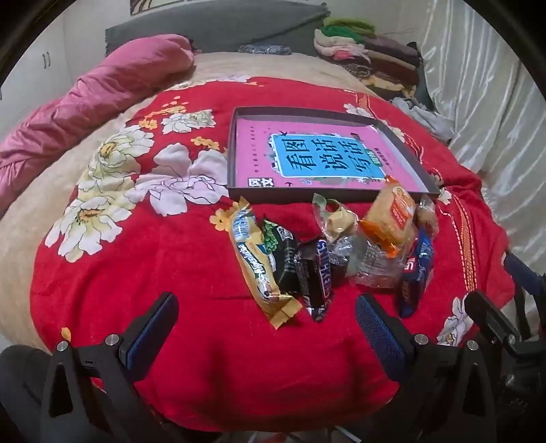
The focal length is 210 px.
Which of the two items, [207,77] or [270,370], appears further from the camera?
[207,77]

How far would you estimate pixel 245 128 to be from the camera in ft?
1.062

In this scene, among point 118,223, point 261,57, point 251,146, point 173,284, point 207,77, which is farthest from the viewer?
point 261,57

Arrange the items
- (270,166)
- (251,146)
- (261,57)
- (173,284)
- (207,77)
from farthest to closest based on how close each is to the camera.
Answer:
(261,57) → (207,77) → (251,146) → (270,166) → (173,284)

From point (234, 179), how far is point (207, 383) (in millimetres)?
216

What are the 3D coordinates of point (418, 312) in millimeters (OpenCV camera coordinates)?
(158, 83, 170)

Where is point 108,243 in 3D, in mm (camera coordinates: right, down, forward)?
(-177, 11, 182)

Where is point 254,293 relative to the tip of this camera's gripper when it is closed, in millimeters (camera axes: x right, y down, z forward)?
(-11, 12, 29)

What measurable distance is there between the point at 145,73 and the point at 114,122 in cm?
22.4

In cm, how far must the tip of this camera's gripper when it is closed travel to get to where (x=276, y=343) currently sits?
6.0

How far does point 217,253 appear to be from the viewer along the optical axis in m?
0.188

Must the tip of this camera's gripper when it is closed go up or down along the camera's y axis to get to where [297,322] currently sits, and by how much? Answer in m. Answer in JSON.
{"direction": "down", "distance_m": 0.041}

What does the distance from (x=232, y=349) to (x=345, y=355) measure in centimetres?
9.5

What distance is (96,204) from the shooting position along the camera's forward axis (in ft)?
0.703

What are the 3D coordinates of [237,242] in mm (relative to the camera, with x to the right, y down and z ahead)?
(-26, 7, 173)

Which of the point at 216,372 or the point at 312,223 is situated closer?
the point at 216,372

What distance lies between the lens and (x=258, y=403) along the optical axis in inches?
4.93

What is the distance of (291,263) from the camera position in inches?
6.28

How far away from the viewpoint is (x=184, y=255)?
0.595 ft

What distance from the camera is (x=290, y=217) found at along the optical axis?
0.210m

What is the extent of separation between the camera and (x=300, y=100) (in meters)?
0.443

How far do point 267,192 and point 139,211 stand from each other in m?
0.151

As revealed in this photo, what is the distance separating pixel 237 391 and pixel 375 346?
11.5cm

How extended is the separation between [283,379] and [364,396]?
0.077 m

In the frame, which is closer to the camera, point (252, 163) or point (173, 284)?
point (173, 284)

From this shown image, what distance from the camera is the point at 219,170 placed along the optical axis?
25.9 centimetres

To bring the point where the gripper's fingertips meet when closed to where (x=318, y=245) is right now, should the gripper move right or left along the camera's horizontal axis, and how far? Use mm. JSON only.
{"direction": "right", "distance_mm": 36}
